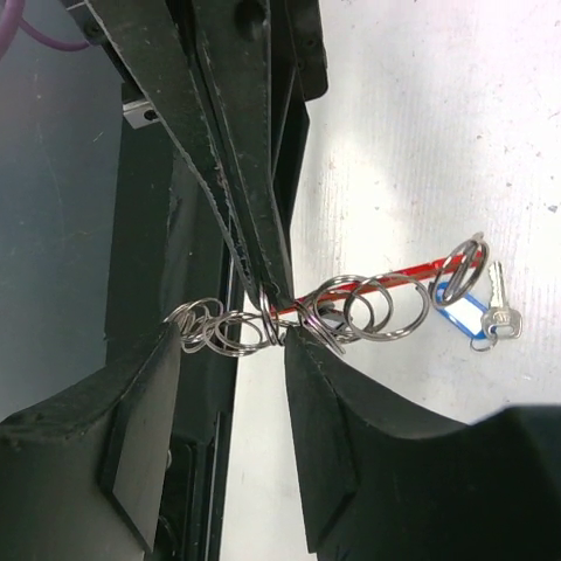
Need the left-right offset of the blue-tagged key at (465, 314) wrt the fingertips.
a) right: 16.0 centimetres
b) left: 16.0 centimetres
a) right: 16.0 centimetres
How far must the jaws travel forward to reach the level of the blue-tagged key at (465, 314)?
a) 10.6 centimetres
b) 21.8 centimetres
a) 10.6 centimetres
